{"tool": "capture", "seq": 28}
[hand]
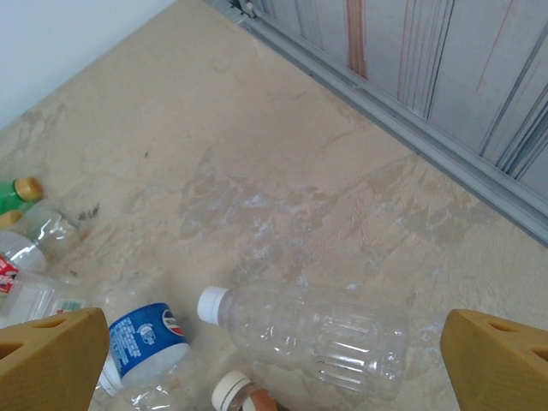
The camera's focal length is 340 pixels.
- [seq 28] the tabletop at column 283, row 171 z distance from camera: 36.6 cm.
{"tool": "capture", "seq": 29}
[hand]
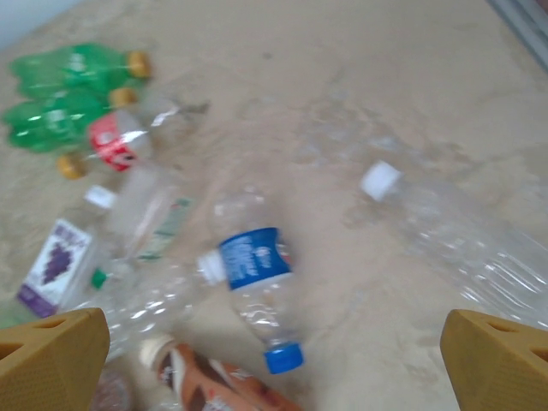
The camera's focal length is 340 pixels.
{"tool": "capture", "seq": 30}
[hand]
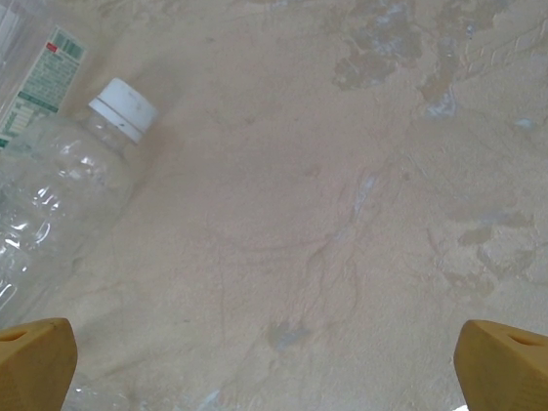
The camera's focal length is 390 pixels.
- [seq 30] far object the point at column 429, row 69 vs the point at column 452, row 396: The point at column 429, row 69.
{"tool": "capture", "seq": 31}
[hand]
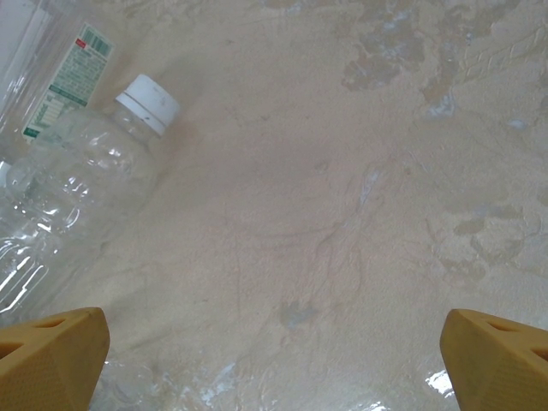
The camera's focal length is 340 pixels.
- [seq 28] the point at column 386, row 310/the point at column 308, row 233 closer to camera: The point at column 386, row 310.
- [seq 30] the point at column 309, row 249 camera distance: 22.0 cm.
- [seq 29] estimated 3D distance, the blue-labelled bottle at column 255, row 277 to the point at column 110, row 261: 14.7 cm.
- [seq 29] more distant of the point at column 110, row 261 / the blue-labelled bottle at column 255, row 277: The point at column 110, row 261.
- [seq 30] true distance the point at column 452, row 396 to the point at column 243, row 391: 11.0 cm.
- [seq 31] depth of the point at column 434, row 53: 22.3 cm.
